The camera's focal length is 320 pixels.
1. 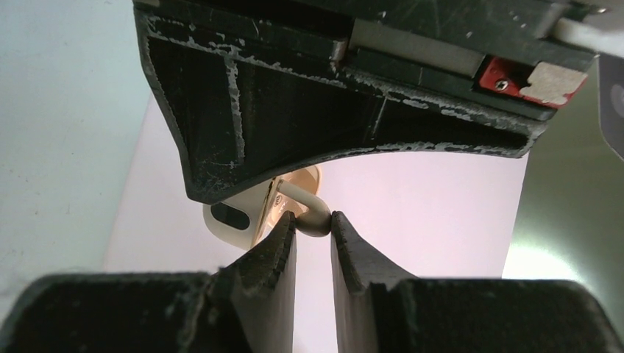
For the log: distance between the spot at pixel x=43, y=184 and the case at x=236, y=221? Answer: About 43.4 cm, straight-line.
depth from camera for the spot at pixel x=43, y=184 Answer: That's 42.5 cm.
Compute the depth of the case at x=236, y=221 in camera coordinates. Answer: Depth: 14.6 cm.
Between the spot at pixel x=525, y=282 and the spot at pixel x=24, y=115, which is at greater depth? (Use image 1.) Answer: I'd go with the spot at pixel x=24, y=115.
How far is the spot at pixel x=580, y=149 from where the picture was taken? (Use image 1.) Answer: The depth is 141.9 cm.
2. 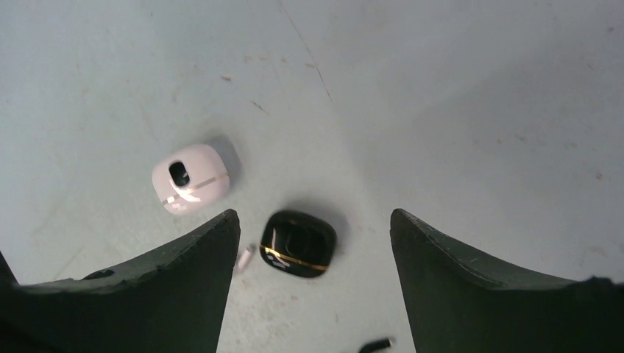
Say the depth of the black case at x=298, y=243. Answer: 21.9 cm from the camera.
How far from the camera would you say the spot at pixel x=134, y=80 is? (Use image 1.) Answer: It's 60.3 cm away.
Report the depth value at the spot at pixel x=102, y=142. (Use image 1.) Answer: The camera is 54.9 cm from the spot at pixel x=102, y=142.
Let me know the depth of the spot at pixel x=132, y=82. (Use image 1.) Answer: It's about 60.1 cm away.
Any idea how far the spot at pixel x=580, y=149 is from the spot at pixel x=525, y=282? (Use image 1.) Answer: The distance is about 182.4 cm.
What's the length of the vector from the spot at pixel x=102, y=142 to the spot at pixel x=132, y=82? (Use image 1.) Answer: It comes to 13.3 cm.
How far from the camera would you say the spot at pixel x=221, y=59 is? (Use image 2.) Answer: 23.2 cm.
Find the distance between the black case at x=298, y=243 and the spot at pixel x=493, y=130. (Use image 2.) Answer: Somewhere around 15.7 cm.
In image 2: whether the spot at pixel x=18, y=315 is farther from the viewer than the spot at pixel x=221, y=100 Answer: no
